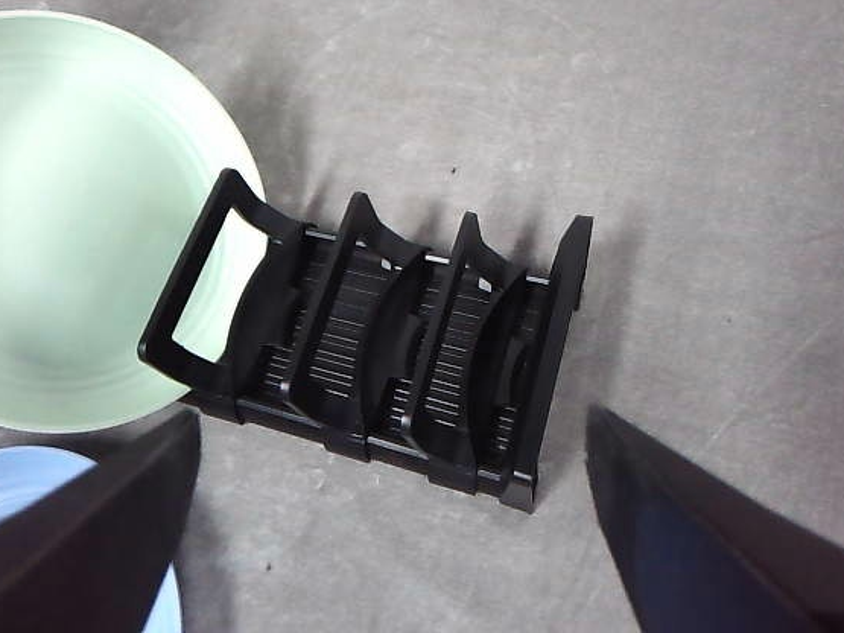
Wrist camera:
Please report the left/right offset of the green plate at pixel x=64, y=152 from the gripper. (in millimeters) 166 millimeters to the left
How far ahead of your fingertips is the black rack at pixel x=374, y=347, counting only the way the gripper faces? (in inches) 7.9 inches
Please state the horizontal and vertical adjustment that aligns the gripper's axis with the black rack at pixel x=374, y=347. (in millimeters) 9 millimeters to the left, 91 millimeters down
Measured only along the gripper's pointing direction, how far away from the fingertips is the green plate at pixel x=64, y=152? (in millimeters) 242 millimeters
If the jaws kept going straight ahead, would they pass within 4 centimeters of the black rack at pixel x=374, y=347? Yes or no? no
